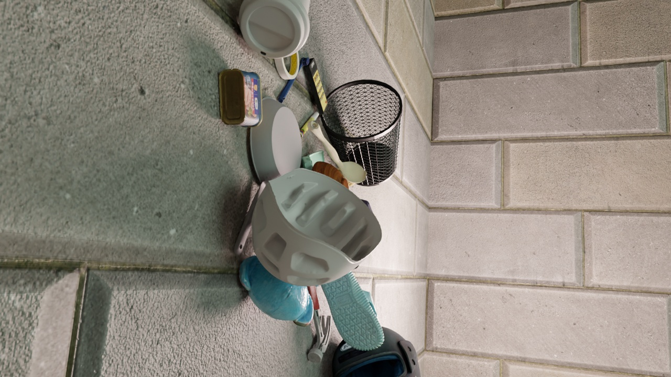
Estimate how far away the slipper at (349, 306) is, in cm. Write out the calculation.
Opposite edges: (341, 277), (368, 350)
True span across the line of sight ≈ 20.9 cm
Span in pixels = √((368 − 341)² + (350 − 277)²) = 78 px
Focal length ≈ 480 px
Distance = focal length × true span / span in pixels = 480 × 20.9 / 78 = 128.6 cm
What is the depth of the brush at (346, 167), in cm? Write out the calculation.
Opposite edges: (307, 124), (364, 180)
True span across the line of sight ≈ 20.2 cm
Span in pixels = √((364 − 307)² + (180 − 124)²) = 80 px
Distance = focal length × true span / span in pixels = 480 × 20.2 / 80 = 121.2 cm
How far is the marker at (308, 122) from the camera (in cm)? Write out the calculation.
Opposite edges: (318, 112), (300, 134)
True span across the line of sight ≈ 7.1 cm
Span in pixels = √((318 − 300)² + (134 − 112)²) = 28 px
Distance = focal length × true span / span in pixels = 480 × 7.1 / 28 = 121.7 cm
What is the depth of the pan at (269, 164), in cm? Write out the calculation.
Opposite edges: (262, 100), (244, 246)
True span across the line of sight ≈ 29.8 cm
Span in pixels = √((262 − 244)² + (246 − 100)²) = 147 px
Distance = focal length × true span / span in pixels = 480 × 29.8 / 147 = 97.3 cm
